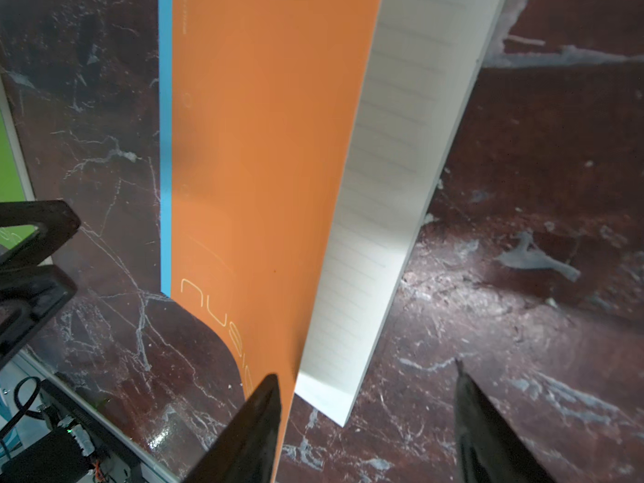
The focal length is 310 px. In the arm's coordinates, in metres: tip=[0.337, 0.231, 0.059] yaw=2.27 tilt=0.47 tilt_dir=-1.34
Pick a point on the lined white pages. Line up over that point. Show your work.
Lined white pages: at (409, 131)
Spot straight below the gripper: (411, 309)
Error right in the image ≈ -0.003 m
Error up in the image ≈ 0.071 m
Image right, in the arm's axes = (cos(yaw), sin(yaw)) = (cos(2.27), sin(2.27)) = (-0.644, 0.765)
Image up, in the arm's axes = (-sin(yaw), cos(yaw)) = (-0.765, -0.644)
Move = error right × image right + error up × image up = -0.003 × (-0.644, 0.765) + 0.071 × (-0.765, -0.644) = (-0.052, -0.048) m
Goal = tip + move = (0.337, 0.231) + (-0.052, -0.048) = (0.285, 0.183) m
Length of the move = √((-0.052)² + (-0.048)²) = 0.071 m
Lined up to begin with (within 0.02 m)? 0.071 ≥ 0.02, so no
